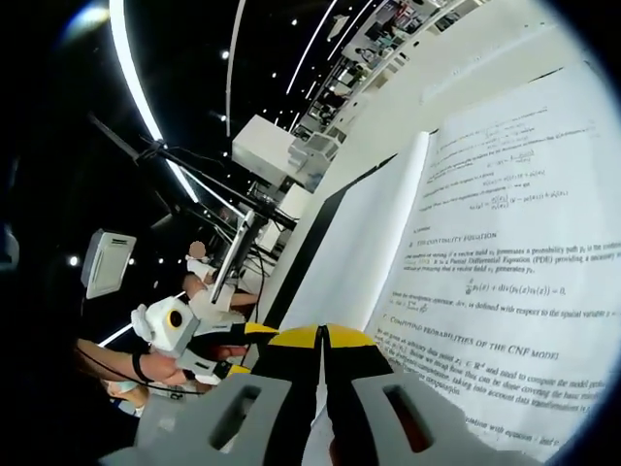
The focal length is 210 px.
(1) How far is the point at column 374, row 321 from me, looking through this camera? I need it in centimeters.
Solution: about 10.8 cm
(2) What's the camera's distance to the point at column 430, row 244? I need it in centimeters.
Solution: about 9.8 cm
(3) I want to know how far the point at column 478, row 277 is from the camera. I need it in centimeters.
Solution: about 6.3 cm
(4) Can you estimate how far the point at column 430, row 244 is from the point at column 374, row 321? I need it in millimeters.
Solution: about 54 mm
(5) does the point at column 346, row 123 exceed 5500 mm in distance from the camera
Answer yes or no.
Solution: no
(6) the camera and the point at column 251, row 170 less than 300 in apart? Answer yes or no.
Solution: yes
